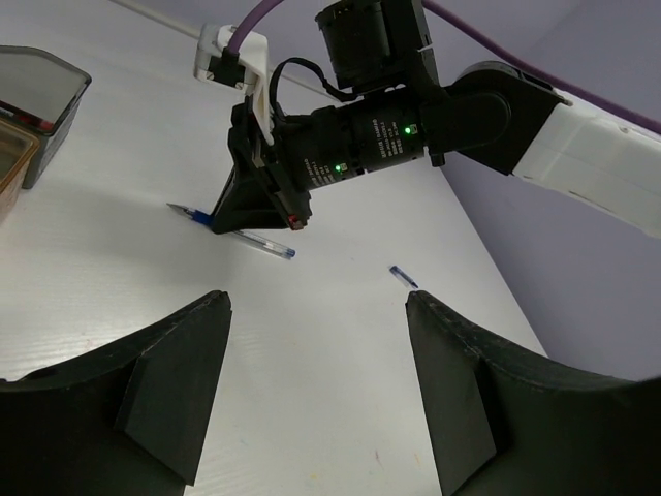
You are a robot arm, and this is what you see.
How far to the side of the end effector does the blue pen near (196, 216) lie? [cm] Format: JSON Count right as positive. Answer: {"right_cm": -12.0}
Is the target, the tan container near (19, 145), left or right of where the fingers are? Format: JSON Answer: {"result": "left"}
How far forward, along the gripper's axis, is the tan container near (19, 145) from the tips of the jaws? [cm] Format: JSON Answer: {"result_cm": 12.6}
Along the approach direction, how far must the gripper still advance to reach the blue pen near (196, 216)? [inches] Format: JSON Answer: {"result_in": 7.1}
